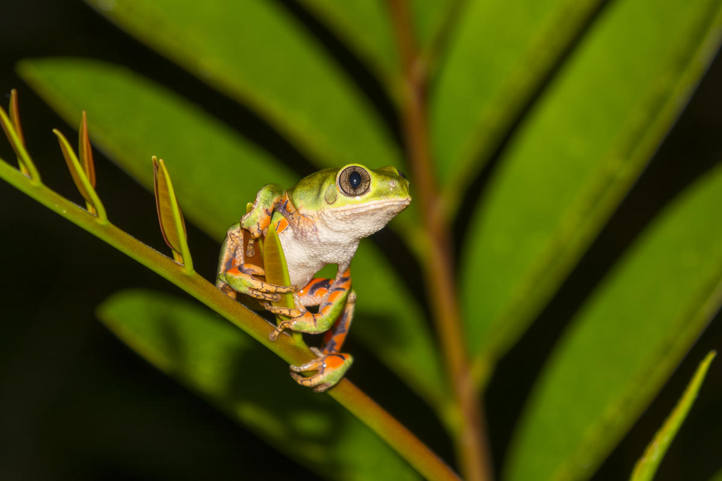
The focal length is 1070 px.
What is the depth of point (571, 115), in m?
0.234
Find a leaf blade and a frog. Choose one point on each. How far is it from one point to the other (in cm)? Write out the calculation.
Leaf blade: pixel (227, 189), depth: about 22.2 cm
Frog: pixel (311, 248), depth: about 18.8 cm
Difference in the image plane: about 2.3 cm
Depth difference = 22.2 - 18.8 = 3.4 cm
Straight-line distance = sqrt(difference in the image plane^2 + depth difference^2) = sqrt(2.3^2 + 3.4^2) = 4.1 cm
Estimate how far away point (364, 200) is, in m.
0.181
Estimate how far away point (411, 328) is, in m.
0.230
